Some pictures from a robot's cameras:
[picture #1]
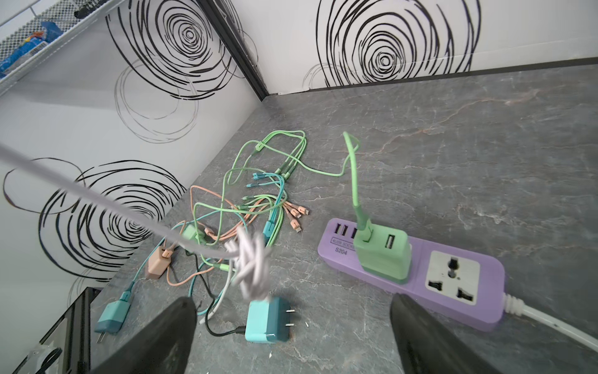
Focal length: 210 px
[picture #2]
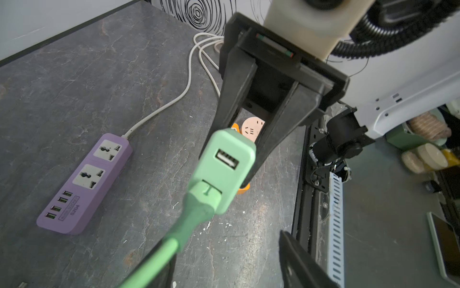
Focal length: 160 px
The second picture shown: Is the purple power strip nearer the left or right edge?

left

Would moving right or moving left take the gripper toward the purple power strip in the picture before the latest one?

right

